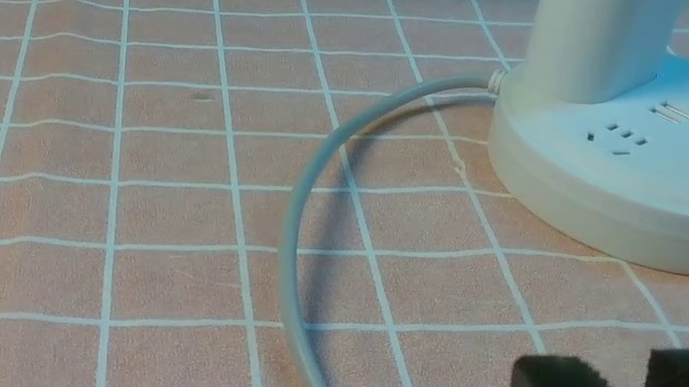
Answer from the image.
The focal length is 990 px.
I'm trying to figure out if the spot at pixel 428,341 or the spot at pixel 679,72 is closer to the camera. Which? the spot at pixel 428,341
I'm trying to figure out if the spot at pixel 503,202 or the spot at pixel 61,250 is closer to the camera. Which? the spot at pixel 61,250
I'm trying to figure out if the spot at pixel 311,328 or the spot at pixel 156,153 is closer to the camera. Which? the spot at pixel 311,328
